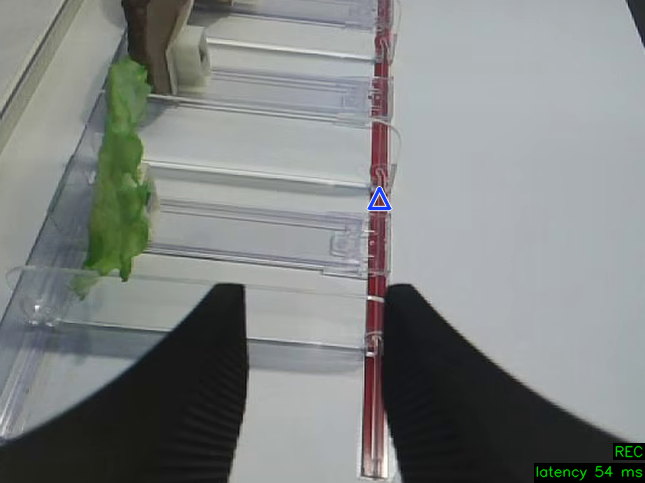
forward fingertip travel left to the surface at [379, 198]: 22.7 centimetres.
